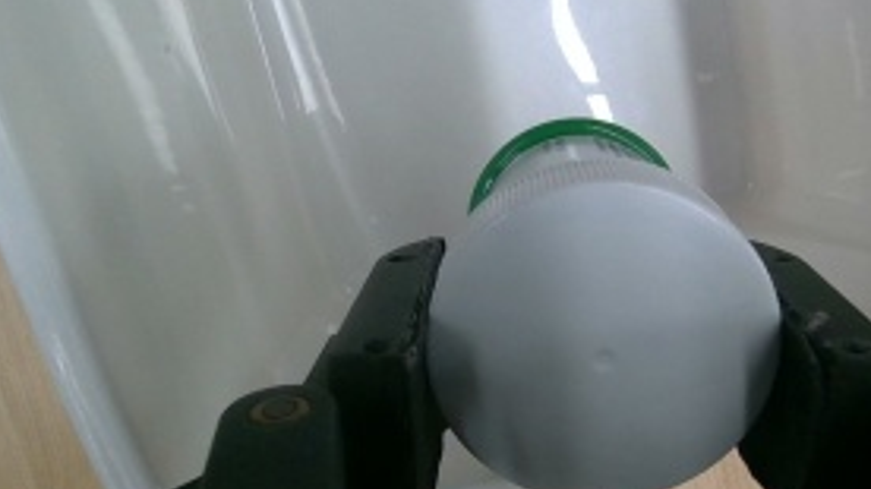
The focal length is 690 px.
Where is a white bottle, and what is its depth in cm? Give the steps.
Location: (607, 332)
Edges: (450, 253), (765, 392)
Apparent span = √((765 - 450)² + (392 - 253)²) = 344 px
True span ≈ 4.2 cm
Depth = focal length × true span / apparent span = 690 × 4.2 / 344 = 8.4 cm
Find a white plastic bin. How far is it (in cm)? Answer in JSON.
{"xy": [244, 61], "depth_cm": 21.2}
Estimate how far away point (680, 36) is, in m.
0.227
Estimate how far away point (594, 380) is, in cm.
8.3
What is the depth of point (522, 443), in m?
0.085
